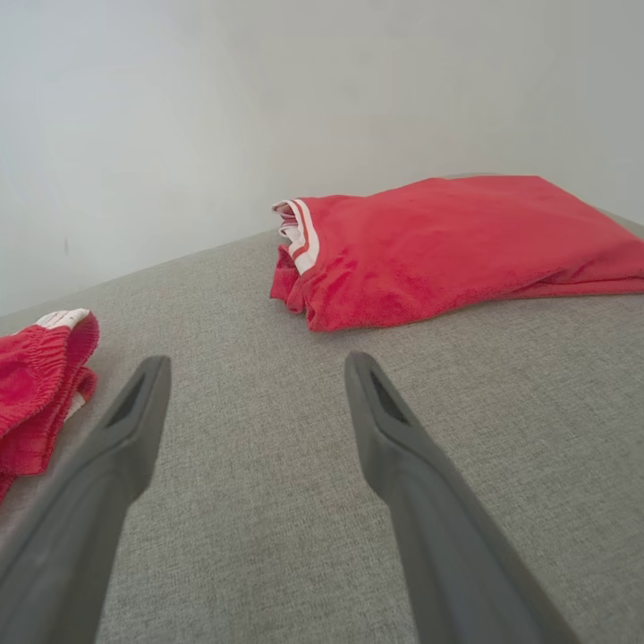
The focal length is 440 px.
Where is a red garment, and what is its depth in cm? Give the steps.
Position in the image: (441, 244)
Edges: (276, 270), (619, 225)
Span in pixels = sqrt((619 - 276)**2 + (270 - 225)**2) = 346 px
Actual span ~ 20.7 cm
Distance from the camera = focal length * actual span / span in pixels = 440 * 20.7 / 346 = 26.3 cm
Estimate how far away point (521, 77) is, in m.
0.539
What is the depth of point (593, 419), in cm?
18.0
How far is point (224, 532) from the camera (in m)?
0.175
